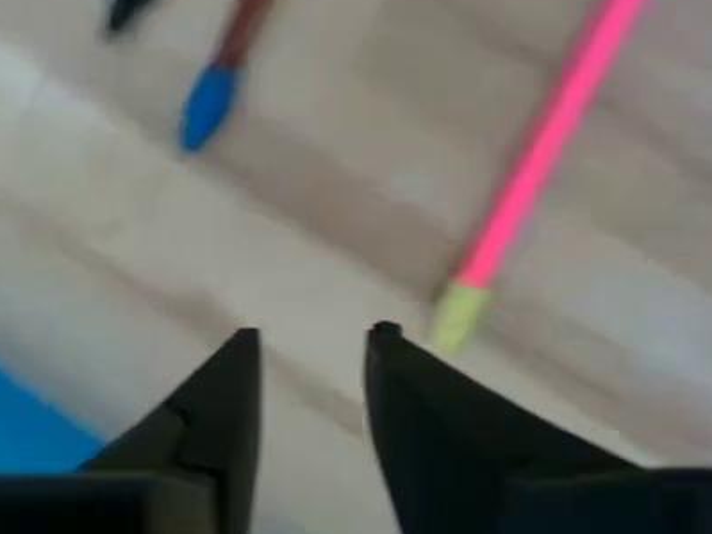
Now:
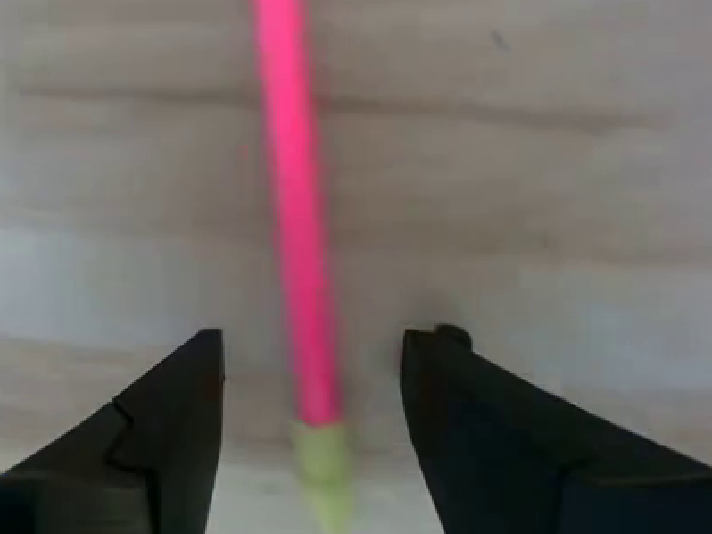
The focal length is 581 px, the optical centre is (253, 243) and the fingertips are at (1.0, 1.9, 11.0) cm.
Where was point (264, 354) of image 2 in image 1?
[452, 225]
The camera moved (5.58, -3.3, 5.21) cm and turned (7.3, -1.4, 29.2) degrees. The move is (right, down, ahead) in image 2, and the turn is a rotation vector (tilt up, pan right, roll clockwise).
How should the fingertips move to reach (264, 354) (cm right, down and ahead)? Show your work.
Match in image 1: (452, 225)
Lens distortion: small
Without the rotation = (452, 225) rotated by (-7.3, 1.4, -29.2) degrees = (450, 197)
Disparity in x = 450 - 264 = 186 px
Pixels from centre = 450 - 253 = 197 px
Depth = (focal length * move right - pixels from centre * move ahead) / disparity = (581 * 5.58 - 197 * 5.21) / 186 = (3241.98 - 1026.37) / 186 = 2215.61 / 186 = 11.9 cm
Right of the camera = (x - centre x) * depth / focal length = (264 - 253) * 11.9 / 581 = 0.2 cm
Down from the camera = (y - centre y) * depth / focal length = (354 - 243) * 11.9 / 581 = 2.3 cm
From the fingertips = (right, down, depth) - fingertips = (0.2, 2.3, 11.9) - (1.0, 1.9, 11.0) = (-0.8, 0.4, 0.9) cm
Would closing now pinch that exact spot? maybe
